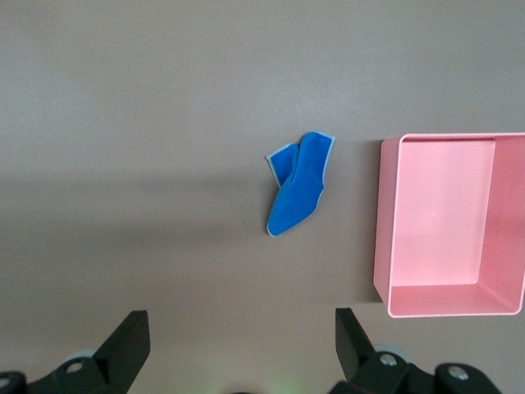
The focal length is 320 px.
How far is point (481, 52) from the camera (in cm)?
57.3
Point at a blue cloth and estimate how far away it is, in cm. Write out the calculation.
Location: (299, 185)
Edges: (282, 233), (303, 135)
Size in the image = √((303 - 282)² + (233 - 135)²) = 100 px
True size ≈ 19.2 cm
Distance = focal length × true size / size in the image = 320 × 19.2 / 100 = 61.4 cm
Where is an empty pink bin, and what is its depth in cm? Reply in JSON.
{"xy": [381, 222], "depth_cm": 59.9}
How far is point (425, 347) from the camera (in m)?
0.692
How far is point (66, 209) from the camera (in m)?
0.620
